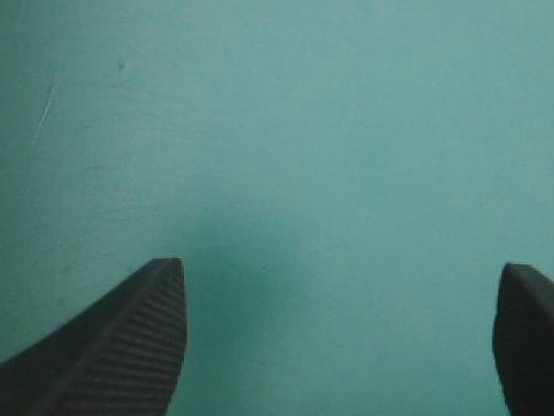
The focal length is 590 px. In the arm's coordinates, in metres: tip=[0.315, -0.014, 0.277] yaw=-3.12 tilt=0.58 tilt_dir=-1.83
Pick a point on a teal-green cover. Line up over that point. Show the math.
Teal-green cover: at (351, 101)
Spot straight below the gripper: (269, 276)
Offset right in the image ≈ 0.044 m
Offset up in the image ≈ 0.100 m
Image right, in the arm's axes = (cos(yaw), sin(yaw)) = (cos(-3.12), sin(-3.12)) = (-1.000, -0.022)
Image up, in the arm's axes = (-sin(yaw), cos(yaw)) = (0.022, -1.000)
Move = offset right · image right + offset up · image up = 0.044 · (-1.000, -0.022) + 0.100 · (0.022, -1.000) = (-0.042, -0.101) m
Target = tip + move = (0.315, -0.014) + (-0.042, -0.101) = (0.273, -0.115) m
Length of the move = √((-0.042)² + (-0.101)²) = 0.109 m
Lined up to begin with (within 0.02 m)? 0.109 ≥ 0.02, so no
